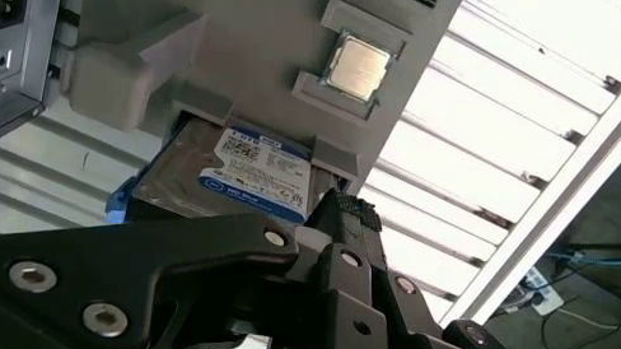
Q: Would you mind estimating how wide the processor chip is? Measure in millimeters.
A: roughly 35 millimetres
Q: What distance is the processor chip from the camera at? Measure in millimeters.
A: roughly 320 millimetres
